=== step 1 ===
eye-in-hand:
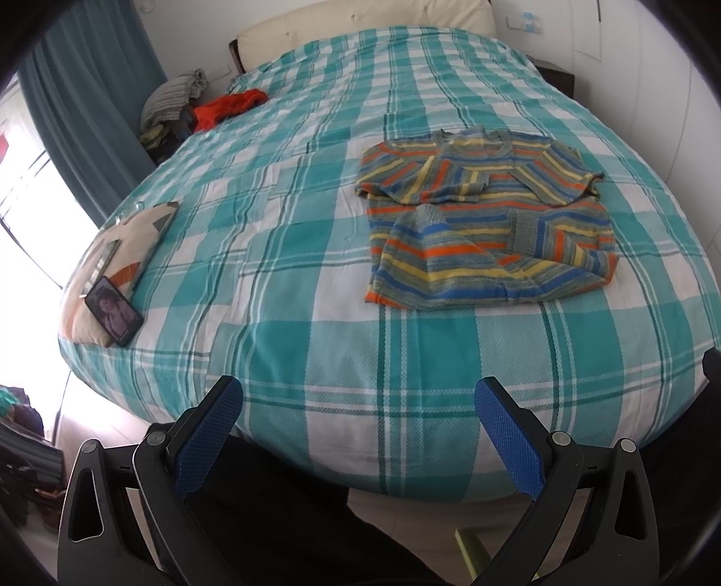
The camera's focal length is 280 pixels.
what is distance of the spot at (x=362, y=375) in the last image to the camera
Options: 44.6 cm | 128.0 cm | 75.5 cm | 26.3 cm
26.3 cm
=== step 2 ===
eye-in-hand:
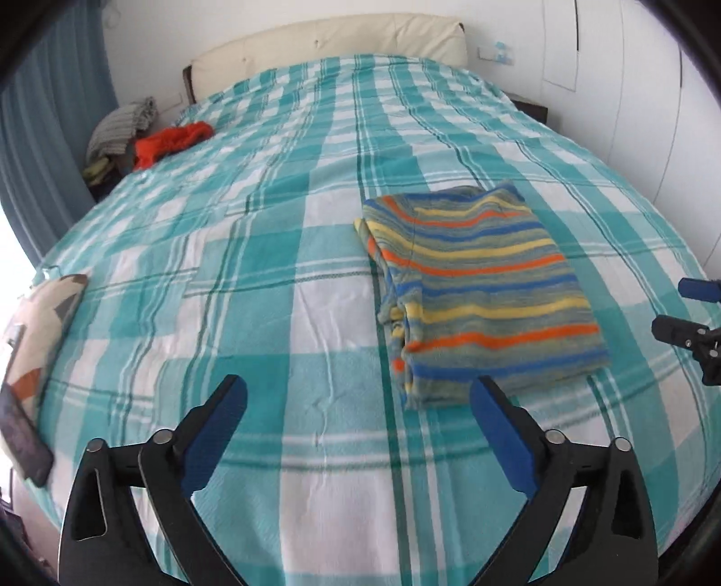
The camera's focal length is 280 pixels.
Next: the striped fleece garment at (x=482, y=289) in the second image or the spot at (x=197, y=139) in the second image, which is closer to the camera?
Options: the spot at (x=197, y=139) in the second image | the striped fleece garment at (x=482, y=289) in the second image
the striped fleece garment at (x=482, y=289) in the second image
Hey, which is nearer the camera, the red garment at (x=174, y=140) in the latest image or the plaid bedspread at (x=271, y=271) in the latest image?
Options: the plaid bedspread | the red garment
the plaid bedspread
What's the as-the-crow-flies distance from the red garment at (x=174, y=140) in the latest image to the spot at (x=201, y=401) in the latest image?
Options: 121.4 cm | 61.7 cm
121.4 cm
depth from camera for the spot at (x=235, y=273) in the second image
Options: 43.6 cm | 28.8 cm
28.8 cm
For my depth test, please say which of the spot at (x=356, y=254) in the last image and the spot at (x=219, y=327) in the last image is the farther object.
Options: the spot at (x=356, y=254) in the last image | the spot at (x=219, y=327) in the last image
the spot at (x=356, y=254) in the last image
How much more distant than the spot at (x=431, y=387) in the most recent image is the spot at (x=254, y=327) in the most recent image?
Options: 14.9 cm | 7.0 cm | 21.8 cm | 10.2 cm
7.0 cm
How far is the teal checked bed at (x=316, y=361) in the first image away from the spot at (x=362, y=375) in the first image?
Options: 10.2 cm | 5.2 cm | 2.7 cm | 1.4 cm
5.2 cm
